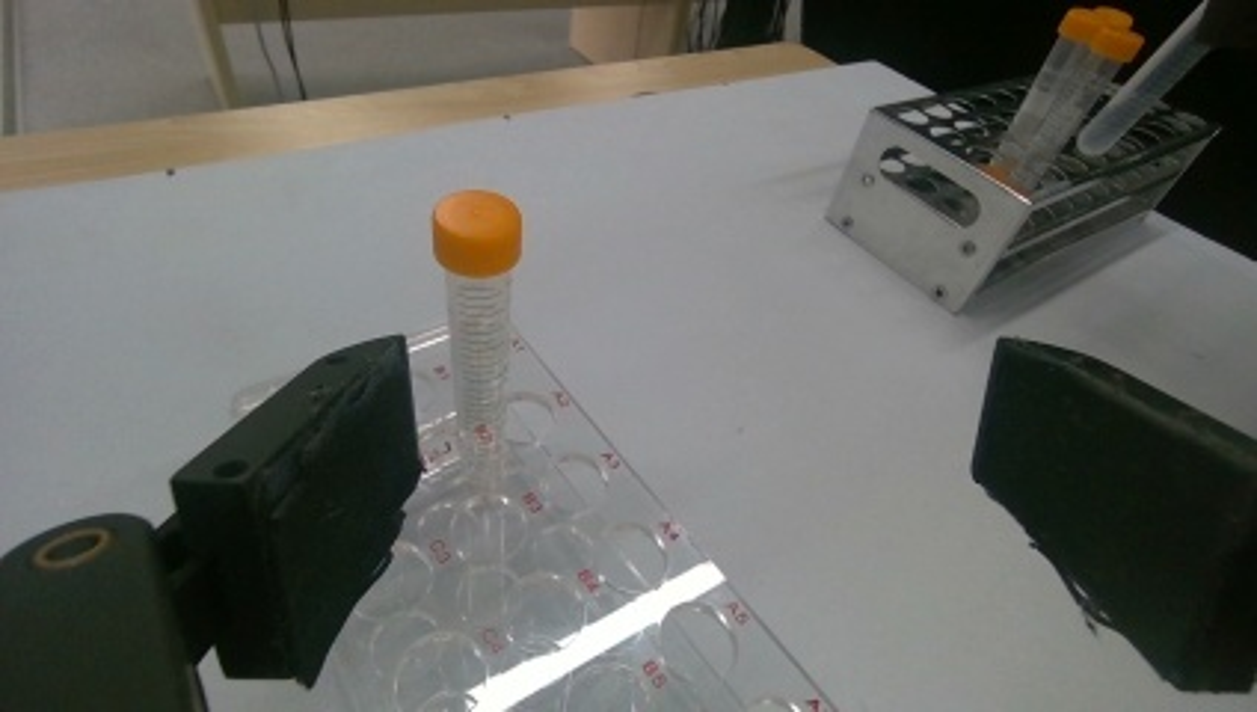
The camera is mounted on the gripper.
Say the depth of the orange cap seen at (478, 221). The camera sees the orange cap seen at (478, 221) at a depth of 0.148 metres.
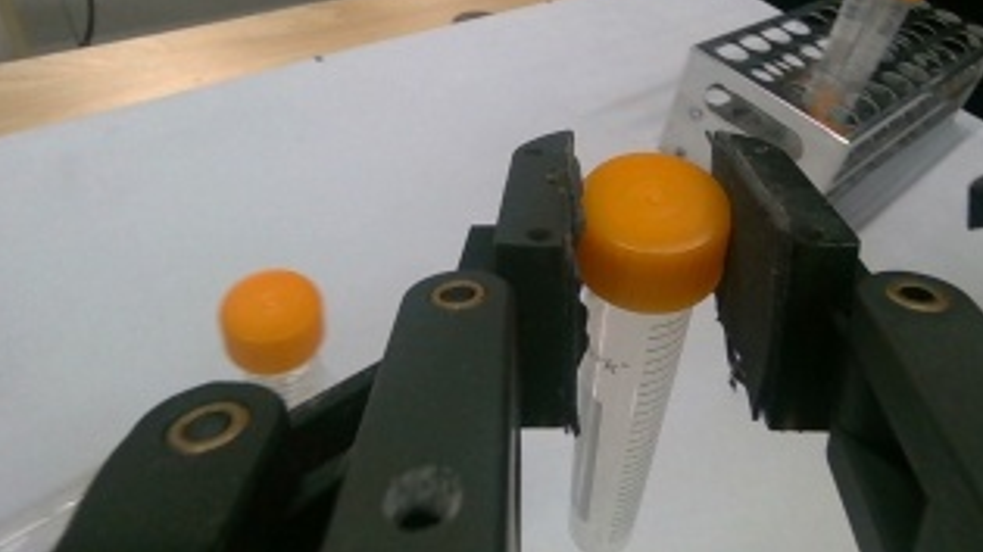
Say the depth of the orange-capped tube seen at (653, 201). The camera sees the orange-capped tube seen at (653, 201) at a depth of 0.094 metres.
